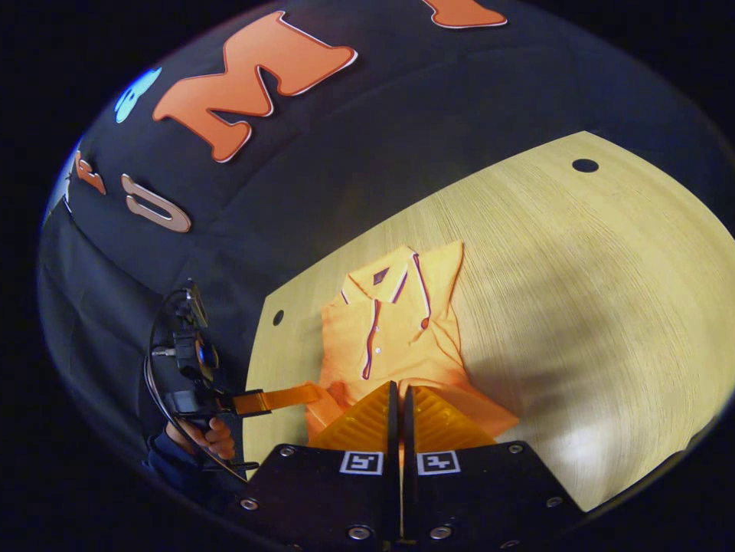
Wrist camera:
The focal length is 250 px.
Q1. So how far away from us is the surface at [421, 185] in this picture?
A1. 485mm

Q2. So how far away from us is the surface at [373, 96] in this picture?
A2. 312mm

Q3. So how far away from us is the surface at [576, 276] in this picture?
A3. 210mm

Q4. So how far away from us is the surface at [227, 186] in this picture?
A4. 454mm

